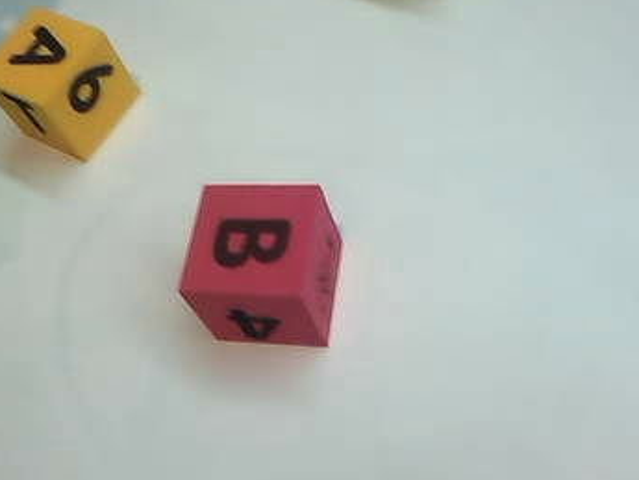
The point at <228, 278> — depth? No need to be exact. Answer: 13in
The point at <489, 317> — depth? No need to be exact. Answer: 14in
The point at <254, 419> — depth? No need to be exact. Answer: 14in
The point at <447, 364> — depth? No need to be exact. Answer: 13in
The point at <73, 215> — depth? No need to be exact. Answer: 17in
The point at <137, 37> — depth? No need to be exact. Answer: 19in
